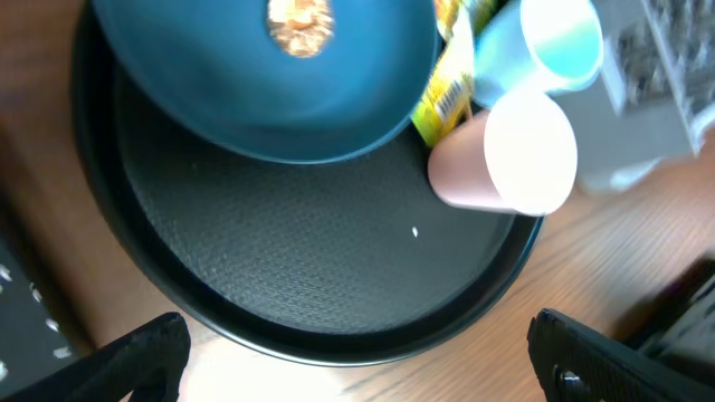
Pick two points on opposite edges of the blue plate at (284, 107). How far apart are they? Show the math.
True span ≈ 17.2 cm
Edge pixels: (135, 81), (427, 81)
Span in pixels = 427 - 135 = 292 px
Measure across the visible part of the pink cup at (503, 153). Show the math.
True span ≈ 7.4 cm
Edge pixels: (497, 210), (511, 92)
Span in pixels = √((511 - 497)² + (210 - 92)²) = 119 px
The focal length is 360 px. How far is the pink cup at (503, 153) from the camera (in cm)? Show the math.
Depth = focal length · true span / span in pixels = 360 · 7.4 / 119 = 22.4 cm
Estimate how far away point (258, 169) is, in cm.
24.6
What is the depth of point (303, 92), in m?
0.257
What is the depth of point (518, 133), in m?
0.232
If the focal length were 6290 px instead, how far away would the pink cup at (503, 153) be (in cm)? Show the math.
Depth = focal length · true span / span in pixels = 6290 · 7.4 / 119 = 391.1 cm
